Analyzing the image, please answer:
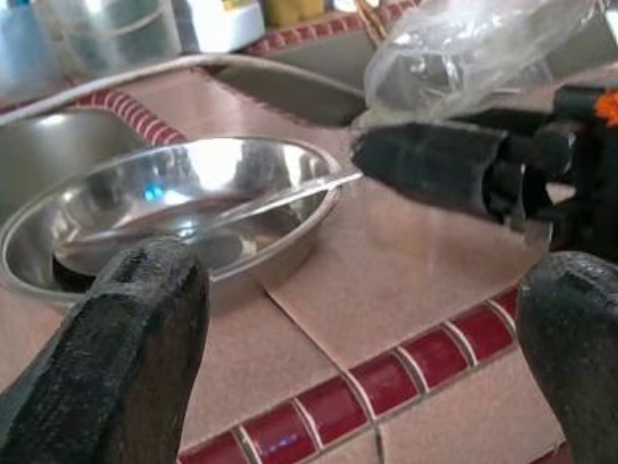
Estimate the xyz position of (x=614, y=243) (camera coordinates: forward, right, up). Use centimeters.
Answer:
(18.8, 9.1, -0.4)

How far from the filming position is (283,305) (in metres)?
0.240

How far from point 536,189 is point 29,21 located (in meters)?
0.517

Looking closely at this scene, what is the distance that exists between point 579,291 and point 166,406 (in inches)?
2.27

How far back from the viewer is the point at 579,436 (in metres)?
0.086

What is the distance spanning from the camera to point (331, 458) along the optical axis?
190 millimetres

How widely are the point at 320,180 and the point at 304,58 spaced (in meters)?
0.431

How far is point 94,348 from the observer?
0.070 meters

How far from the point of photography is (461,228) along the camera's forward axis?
0.270 meters

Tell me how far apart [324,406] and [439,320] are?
52 mm

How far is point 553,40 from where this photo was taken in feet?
1.973

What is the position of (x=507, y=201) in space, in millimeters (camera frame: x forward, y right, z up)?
(203, 64, 10)

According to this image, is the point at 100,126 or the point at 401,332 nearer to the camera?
the point at 401,332

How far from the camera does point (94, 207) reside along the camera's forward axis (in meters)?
0.308

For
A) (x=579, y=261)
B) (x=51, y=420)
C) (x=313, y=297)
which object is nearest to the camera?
(x=51, y=420)

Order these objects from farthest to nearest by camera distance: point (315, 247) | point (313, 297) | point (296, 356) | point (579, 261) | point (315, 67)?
point (315, 67)
point (315, 247)
point (313, 297)
point (296, 356)
point (579, 261)

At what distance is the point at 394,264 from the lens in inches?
9.96

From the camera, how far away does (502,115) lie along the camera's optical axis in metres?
0.228

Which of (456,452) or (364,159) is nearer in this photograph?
(456,452)

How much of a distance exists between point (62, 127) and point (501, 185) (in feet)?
1.559

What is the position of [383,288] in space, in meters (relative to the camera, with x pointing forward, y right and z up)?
(0.240, 0.028, -0.021)

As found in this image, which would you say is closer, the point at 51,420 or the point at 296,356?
the point at 51,420

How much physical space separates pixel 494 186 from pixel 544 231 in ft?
0.071
